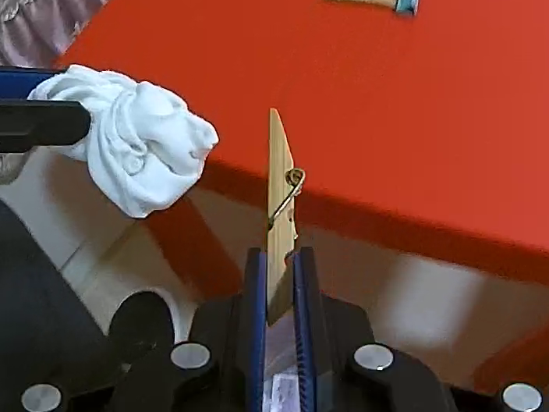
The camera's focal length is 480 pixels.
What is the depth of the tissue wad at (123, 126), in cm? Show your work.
True size ≈ 3.9 cm
Endpoints: (87, 165), (160, 87)
Apparent size = sqrt((160 - 87)^2 + (165 - 87)^2) = 107 px
Depth = focal length * true size / apparent size = 480 * 3.9 / 107 = 17.5 cm
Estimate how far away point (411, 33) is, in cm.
32.7
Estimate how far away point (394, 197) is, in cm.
25.5
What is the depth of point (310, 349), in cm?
8.2
